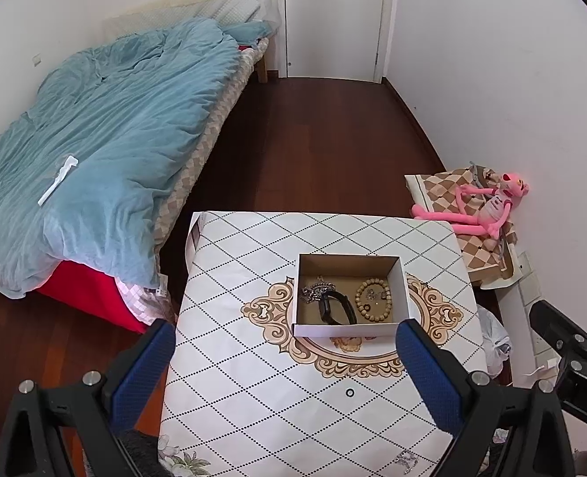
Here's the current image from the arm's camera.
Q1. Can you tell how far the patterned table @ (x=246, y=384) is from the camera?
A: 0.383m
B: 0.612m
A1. A

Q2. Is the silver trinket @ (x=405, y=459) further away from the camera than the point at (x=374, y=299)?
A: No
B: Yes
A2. A

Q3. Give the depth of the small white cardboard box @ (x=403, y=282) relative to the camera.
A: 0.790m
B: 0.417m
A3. B

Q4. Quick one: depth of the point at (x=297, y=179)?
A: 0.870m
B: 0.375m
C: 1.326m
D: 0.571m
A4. C

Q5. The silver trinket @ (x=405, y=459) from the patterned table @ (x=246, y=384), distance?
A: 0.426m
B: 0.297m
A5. B

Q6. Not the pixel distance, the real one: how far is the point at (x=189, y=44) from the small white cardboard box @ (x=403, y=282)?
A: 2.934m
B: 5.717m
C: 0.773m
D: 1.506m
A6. D

